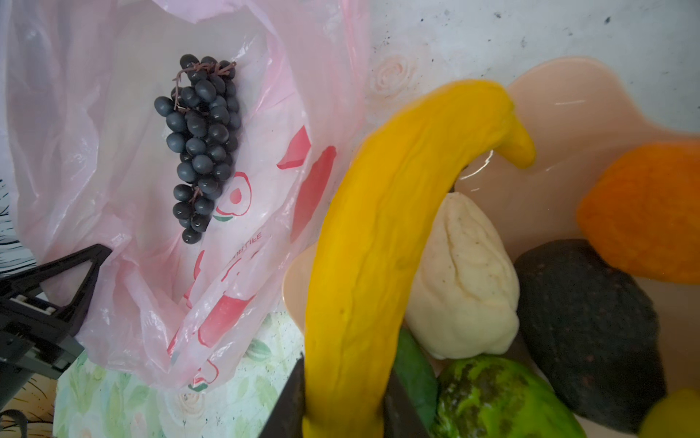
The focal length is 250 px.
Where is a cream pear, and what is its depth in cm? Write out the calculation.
Location: (462, 280)
Opposite edges: (447, 358), (492, 225)
Apparent span = sqrt((492 - 447)**2 + (358 - 225)**2) = 140 px
Actual span ~ 7.1 cm
Depth = focal length * actual span / apparent span = 250 * 7.1 / 140 = 12.7 cm
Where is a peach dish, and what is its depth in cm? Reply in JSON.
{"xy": [591, 103], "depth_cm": 11.2}
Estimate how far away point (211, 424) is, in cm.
25.1
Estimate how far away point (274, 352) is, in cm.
23.2
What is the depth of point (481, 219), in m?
0.133
